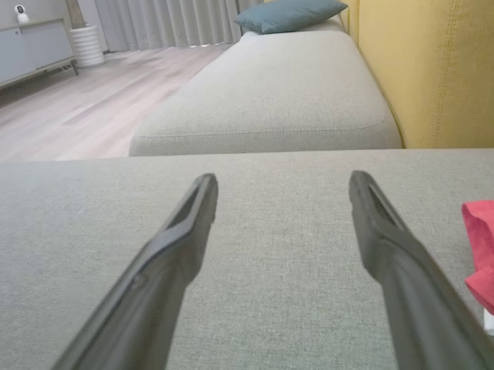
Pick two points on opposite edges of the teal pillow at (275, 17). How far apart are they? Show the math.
Real size ≈ 53.4 cm
Endpoints: (241, 26), (340, 1)
Apparent size = √((340 − 241)² + (26 − 1)²) = 102 px
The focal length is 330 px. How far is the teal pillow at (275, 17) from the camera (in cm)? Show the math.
Depth = focal length × real size ÷ apparent size = 330 × 53.4 ÷ 102 = 172.8 cm
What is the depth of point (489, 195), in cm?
32.1
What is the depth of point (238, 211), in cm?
32.8
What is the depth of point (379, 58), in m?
0.888
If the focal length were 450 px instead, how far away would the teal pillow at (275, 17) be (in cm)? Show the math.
Depth = focal length × real size ÷ apparent size = 450 × 53.4 ÷ 102 = 235.6 cm
